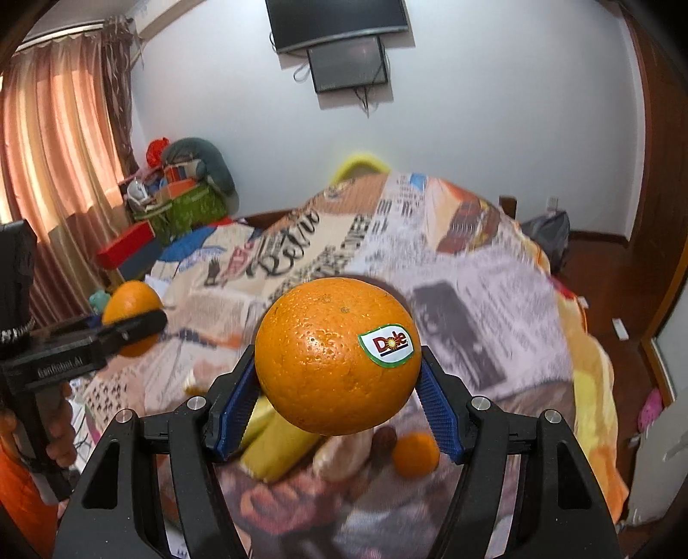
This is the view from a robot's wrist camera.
How much farther from the viewer is the dark grape at 384,438 than the point at 326,400? Tell me briefly.
=> By about 0.111 metres.
What's the distance between the dark grape at 384,438 and the point at 268,334? Tell me briefly.
=> They're about 0.157 metres apart.
Need depth of the point at 489,164 from the camera. Tell me briefly.
=> It's about 1.244 metres away.
Please determine whether the point at 222,335 is closer to the camera than the point at 268,334.
=> no
What's the camera's distance to the point at 473,342? Tell me briefly.
=> About 0.266 metres from the camera.
What's the range from the camera to the point at 304,63? Tell me briefly.
=> That's 1.098 metres.
Tell me the distance between the camera and the point at 187,136. Tell me briefly.
=> Roughly 1.464 metres.
